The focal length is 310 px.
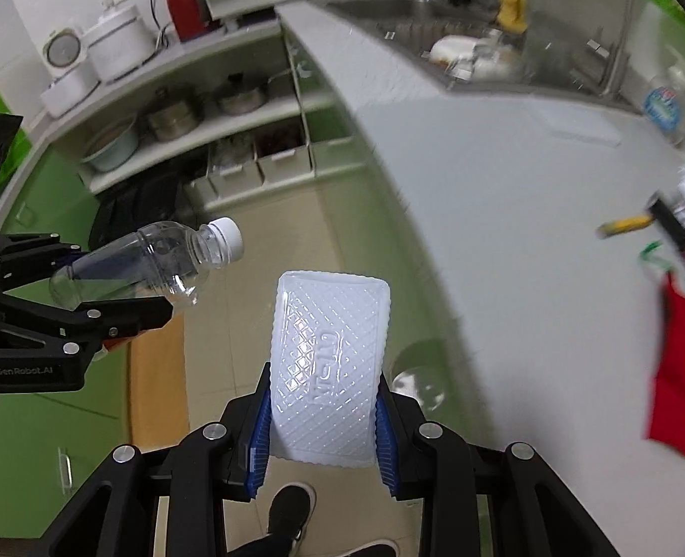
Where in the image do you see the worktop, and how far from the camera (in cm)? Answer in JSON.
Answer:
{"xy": [494, 168], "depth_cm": 17.5}

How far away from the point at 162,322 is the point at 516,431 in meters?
0.177

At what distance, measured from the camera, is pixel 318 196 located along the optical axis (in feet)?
4.310

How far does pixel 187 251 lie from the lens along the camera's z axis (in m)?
0.163

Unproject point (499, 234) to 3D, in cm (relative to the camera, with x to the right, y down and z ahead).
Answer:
(8.4, -2.4, 14.9)

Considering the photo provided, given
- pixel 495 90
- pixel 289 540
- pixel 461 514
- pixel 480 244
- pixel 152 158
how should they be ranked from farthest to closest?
1. pixel 152 158
2. pixel 289 540
3. pixel 495 90
4. pixel 480 244
5. pixel 461 514

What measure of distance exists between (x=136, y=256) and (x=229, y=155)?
116.4 centimetres

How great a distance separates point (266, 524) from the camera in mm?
688

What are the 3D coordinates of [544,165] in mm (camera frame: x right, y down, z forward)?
(147, -83, 176)

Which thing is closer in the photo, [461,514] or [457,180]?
[461,514]

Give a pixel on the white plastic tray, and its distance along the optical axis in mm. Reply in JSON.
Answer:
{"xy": [330, 368], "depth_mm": 96}

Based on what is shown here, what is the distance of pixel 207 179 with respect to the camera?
1122 mm

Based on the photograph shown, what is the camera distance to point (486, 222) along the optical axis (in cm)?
15.3

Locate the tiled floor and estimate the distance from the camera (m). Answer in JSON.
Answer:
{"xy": [278, 240], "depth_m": 1.210}

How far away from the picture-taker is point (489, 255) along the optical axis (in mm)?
143

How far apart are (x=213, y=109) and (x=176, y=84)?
20.4 cm

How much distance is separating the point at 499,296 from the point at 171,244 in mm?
174

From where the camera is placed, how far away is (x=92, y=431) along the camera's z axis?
662 mm

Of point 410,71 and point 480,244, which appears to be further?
point 410,71

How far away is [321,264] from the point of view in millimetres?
1132
